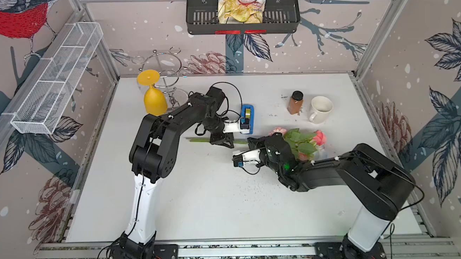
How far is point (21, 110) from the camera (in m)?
0.663
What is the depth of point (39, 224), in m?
0.770
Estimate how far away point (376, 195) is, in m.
0.471
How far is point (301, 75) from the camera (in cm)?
128.2
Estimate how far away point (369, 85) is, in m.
1.218
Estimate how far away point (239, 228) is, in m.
0.825
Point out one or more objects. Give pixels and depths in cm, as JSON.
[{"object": "white wire mesh shelf", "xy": [40, 109], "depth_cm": 71.7}]
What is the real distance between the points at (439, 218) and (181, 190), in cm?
83.5
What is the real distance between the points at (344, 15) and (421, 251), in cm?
84.9
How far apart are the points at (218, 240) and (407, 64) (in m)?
0.902
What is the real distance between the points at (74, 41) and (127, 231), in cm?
66.1
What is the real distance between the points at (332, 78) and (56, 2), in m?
1.171
